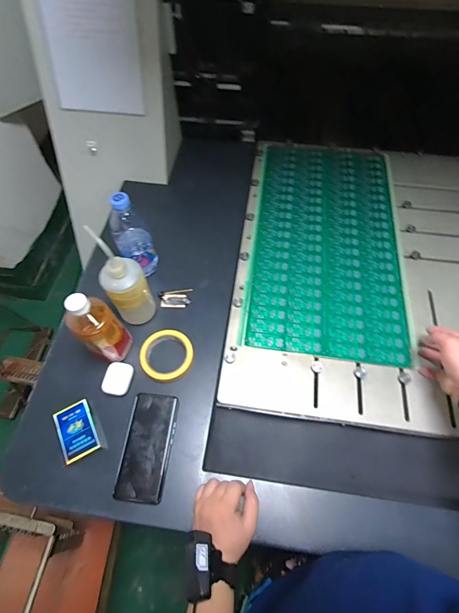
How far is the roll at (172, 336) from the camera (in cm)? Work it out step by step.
Opposite edges: (138, 355), (194, 355)
True span across the line of sight ≈ 10.5 cm
Apparent span = 194 - 138 = 56 px
Focal length ≈ 330 px
Depth = focal length * true span / apparent span = 330 * 10.5 / 56 = 61.9 cm
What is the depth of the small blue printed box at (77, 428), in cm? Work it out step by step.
Opposite edges: (69, 406), (83, 457)
True span across the line of sight ≈ 9.1 cm
Apparent span = sqrt((83 - 69)^2 + (457 - 406)^2) = 53 px
Depth = focal length * true span / apparent span = 330 * 9.1 / 53 = 56.7 cm
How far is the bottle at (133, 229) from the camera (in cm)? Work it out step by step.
Opposite edges: (110, 197), (153, 273)
True span across the line of sight ≈ 17.4 cm
Apparent span = sqrt((153 - 110)^2 + (273 - 197)^2) = 87 px
Depth = focal length * true span / apparent span = 330 * 17.4 / 87 = 66.0 cm
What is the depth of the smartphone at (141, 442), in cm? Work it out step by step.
Opposite edges: (158, 394), (136, 503)
True span across the line of sight ≈ 18.7 cm
Apparent span = sqrt((158 - 136)^2 + (503 - 394)^2) = 111 px
Depth = focal length * true span / apparent span = 330 * 18.7 / 111 = 55.6 cm
